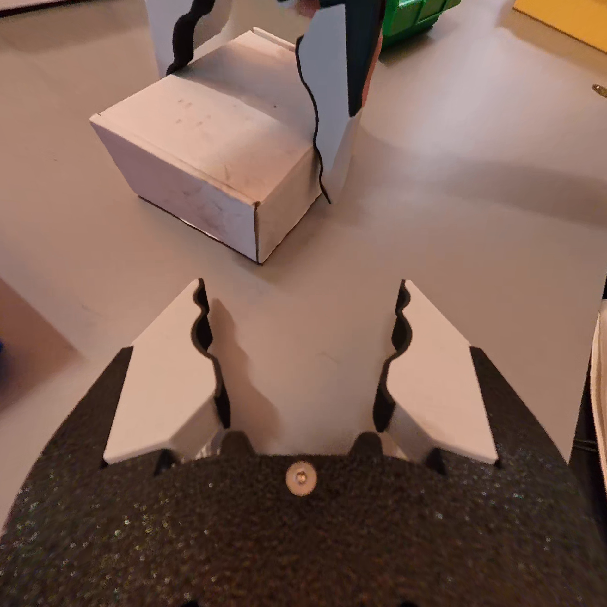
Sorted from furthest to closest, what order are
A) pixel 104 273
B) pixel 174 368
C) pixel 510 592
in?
pixel 104 273 → pixel 174 368 → pixel 510 592

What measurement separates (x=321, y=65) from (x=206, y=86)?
0.083 m

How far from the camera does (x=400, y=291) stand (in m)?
0.122

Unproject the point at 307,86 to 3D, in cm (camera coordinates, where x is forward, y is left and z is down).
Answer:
(13.6, -0.2, -11.5)

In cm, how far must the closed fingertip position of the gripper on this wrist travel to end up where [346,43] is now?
11.1

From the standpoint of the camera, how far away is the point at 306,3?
5.31 inches

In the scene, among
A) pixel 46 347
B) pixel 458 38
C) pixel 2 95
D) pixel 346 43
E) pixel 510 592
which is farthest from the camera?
pixel 458 38

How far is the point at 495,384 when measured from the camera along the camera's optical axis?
0.074 metres

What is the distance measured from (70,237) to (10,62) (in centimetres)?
19.5

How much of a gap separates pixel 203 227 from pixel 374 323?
0.443 feet

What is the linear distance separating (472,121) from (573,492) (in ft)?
1.273

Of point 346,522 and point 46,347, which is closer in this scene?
point 346,522

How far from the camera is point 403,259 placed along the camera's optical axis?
0.203 metres

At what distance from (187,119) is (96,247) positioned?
0.099 m

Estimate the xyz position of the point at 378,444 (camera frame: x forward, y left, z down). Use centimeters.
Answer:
(5.9, -1.7, 3.3)

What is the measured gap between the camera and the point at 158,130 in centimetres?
14.1

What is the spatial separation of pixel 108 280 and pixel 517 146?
16.93 inches

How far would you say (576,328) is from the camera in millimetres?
204

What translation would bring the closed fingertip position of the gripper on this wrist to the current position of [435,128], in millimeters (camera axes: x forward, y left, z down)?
(132, -148, -181)

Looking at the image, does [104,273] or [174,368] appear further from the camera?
[104,273]

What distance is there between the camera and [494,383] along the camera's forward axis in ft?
0.243

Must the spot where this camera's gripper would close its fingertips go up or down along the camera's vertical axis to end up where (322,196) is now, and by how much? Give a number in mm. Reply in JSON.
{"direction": "up", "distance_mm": 76}

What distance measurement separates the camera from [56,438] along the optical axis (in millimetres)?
60

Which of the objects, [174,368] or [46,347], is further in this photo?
[46,347]

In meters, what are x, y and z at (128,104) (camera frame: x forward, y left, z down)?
(0.146, 0.100, -0.114)

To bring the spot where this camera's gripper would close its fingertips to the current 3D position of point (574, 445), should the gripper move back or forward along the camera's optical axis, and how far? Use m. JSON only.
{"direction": "forward", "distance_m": 0.054}

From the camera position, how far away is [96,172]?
18.8 cm
